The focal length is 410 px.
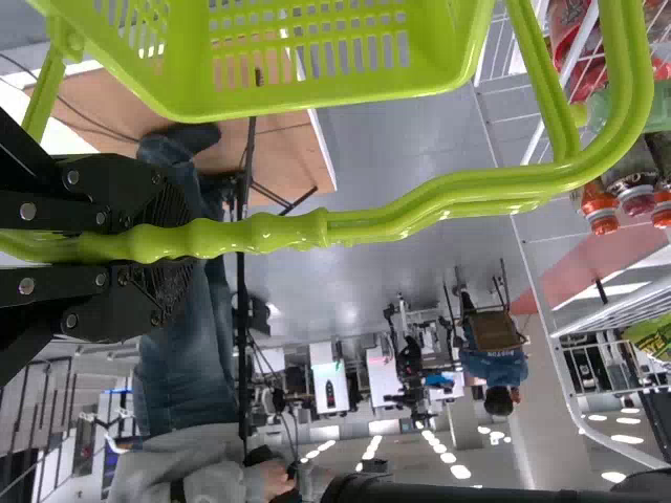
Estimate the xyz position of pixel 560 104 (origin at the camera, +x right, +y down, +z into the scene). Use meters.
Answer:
(0.118, -0.075, 0.214)

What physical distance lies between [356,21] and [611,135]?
0.939 ft

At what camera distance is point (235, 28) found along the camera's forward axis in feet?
1.311

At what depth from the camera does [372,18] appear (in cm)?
39.1

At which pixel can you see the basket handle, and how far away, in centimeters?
[388, 222], 18.8 centimeters

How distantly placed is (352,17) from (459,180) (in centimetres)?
27.9

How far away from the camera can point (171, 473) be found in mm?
1008

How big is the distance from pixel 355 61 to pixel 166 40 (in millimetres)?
174

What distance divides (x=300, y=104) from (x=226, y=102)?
0.073 metres

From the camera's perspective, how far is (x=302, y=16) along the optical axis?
1.274 ft

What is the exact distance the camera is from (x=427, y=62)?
0.368 m

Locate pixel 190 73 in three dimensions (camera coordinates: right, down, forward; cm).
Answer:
(-13.5, -16.3, 38.4)

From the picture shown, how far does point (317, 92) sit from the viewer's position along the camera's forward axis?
0.384 metres

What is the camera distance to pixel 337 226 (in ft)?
0.618

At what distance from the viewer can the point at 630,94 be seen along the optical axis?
181 millimetres
